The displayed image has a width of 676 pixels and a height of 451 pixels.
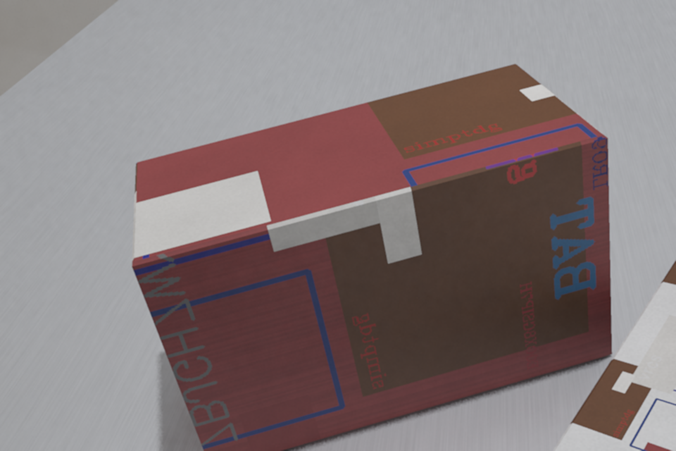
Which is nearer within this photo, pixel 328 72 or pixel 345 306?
pixel 345 306

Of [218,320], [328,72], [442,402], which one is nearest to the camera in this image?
[218,320]

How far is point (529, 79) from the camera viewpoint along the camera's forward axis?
24.8cm

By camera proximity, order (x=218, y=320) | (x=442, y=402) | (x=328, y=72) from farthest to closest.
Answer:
(x=328, y=72)
(x=442, y=402)
(x=218, y=320)

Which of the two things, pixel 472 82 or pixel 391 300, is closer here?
pixel 391 300

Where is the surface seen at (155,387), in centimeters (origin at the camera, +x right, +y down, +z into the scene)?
(-6.2, 5.5, 27.7)

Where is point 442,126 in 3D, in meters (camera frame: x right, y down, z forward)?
(0.030, -0.028, 0.232)

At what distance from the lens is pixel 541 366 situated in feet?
0.802

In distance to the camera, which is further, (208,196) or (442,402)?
(442,402)

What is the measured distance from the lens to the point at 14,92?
1.921 ft

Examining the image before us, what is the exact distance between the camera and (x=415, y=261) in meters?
0.217

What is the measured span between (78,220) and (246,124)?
0.111 meters

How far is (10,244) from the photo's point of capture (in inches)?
15.19

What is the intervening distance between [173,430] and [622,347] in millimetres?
138

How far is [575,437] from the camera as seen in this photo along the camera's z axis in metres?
0.195

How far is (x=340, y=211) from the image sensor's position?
20.5cm

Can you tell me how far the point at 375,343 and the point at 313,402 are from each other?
0.084 feet

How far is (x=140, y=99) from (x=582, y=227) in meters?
0.368

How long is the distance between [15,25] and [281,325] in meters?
4.399

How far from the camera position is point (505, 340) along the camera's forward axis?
9.31 inches

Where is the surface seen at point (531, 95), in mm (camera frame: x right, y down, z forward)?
(57, -38, 239)

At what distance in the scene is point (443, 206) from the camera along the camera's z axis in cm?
21.0
